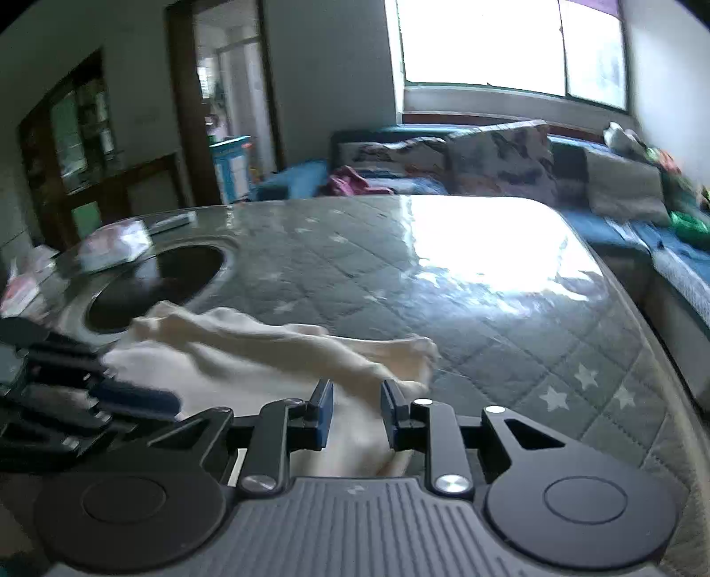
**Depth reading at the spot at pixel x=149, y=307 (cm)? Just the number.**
35.1

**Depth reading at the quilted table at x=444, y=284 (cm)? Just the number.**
33.2

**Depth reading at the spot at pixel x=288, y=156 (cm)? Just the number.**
201.6

